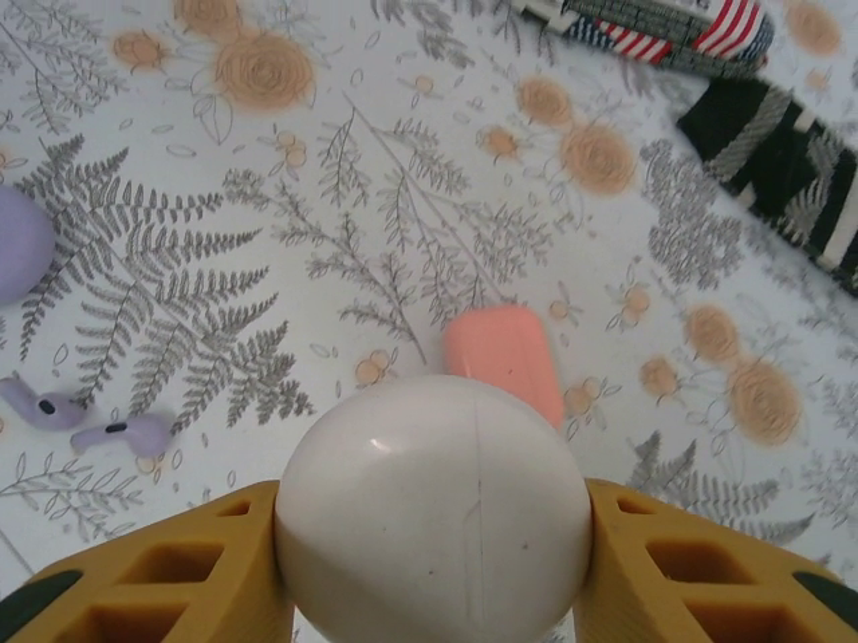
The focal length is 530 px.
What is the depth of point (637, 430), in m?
0.242
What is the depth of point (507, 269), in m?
0.250
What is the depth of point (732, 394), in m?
0.256
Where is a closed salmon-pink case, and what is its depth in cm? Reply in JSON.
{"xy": [503, 356], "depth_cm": 21.7}
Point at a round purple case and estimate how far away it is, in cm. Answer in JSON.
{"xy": [16, 243], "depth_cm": 19.7}
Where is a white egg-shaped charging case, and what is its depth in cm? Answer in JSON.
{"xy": [432, 509], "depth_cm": 7.2}
